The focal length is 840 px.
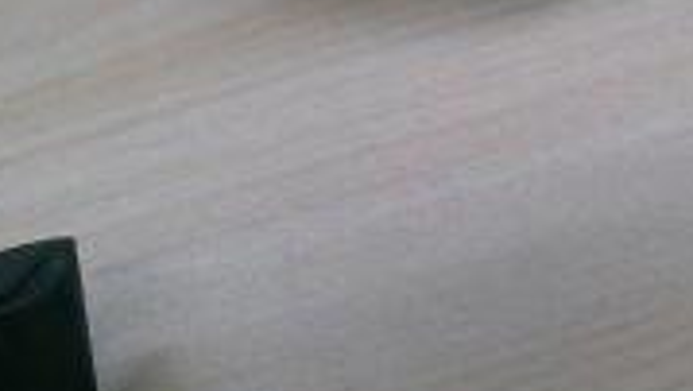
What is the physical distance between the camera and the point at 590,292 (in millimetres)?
100

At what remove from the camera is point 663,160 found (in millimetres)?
108

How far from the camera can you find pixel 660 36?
4.63 inches

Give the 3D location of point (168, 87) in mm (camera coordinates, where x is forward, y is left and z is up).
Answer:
(120, 24, 15)

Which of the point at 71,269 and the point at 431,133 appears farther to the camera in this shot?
the point at 431,133

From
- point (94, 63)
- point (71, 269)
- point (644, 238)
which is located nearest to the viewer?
point (71, 269)

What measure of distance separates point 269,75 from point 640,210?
5.4 cm

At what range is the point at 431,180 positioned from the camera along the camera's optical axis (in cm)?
11.0

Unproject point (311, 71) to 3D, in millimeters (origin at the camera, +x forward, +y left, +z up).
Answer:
(120, 5, 17)

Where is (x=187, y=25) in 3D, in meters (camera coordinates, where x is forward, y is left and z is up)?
(0.125, 0.023, 0.025)

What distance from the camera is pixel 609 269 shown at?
0.101 m

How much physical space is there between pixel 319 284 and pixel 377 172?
0.017 metres

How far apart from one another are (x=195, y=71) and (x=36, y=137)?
0.023 meters

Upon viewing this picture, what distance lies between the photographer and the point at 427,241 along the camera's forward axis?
0.346 ft

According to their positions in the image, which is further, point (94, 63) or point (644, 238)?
point (94, 63)

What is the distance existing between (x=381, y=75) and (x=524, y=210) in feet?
0.093

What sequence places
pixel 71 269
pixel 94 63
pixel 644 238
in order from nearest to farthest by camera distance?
pixel 71 269, pixel 644 238, pixel 94 63

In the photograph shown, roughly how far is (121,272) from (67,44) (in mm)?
38

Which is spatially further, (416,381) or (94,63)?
(94,63)

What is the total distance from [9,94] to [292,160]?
1.64 inches

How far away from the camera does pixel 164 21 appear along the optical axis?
126mm

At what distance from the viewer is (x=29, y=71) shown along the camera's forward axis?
0.406 feet

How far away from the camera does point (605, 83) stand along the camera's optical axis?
115 millimetres
